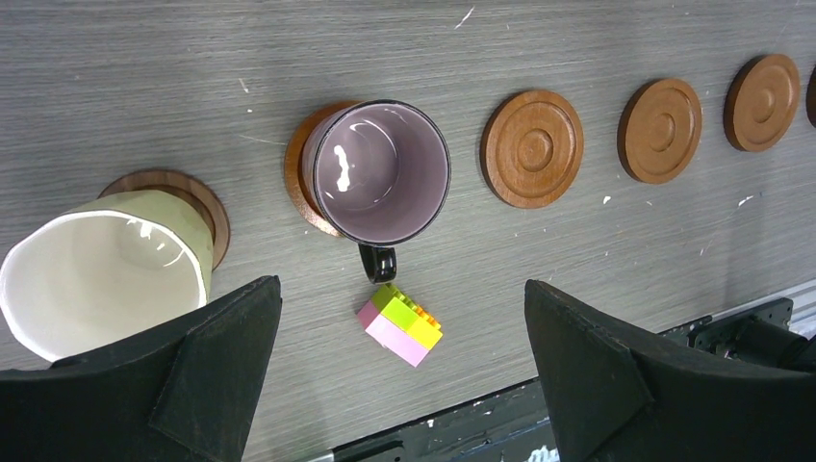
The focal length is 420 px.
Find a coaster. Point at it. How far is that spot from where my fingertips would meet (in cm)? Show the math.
Where the fingertips would meet: at (400, 283), depth ~ 14.9 cm
Coaster: at (661, 119), depth ~ 43.8 cm
Ahead = object depth - fingertip depth = 43.8 - 14.9 = 28.9 cm
Right of the fingertips ~ 27.2 cm
Down from the fingertips ~ -13.9 cm
Straight-line distance = sqrt(ahead**2 + right**2 + down**2) = sqrt(28.9**2 + 27.2**2 + (-13.9)**2) = 42.1 cm
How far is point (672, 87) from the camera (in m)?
0.427
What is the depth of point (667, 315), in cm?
52.9
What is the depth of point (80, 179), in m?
0.280
